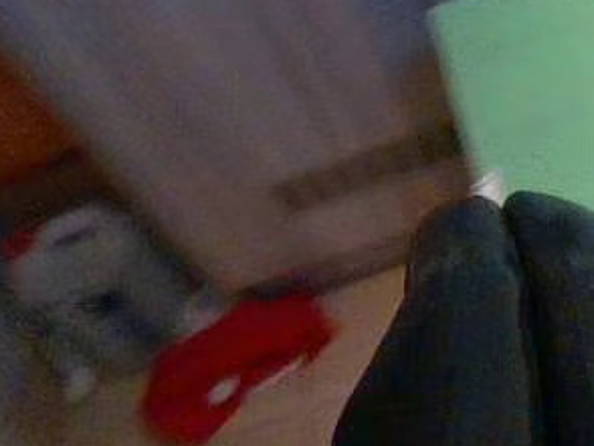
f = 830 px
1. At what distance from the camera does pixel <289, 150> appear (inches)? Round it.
~35 inches.
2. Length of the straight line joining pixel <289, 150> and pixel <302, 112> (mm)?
~50 millimetres.
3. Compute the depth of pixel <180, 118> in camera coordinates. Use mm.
~867 millimetres.
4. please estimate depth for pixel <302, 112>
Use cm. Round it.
~87 centimetres.
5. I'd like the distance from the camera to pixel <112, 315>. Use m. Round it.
~1.03 metres.
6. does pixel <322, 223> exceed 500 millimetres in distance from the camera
Yes.
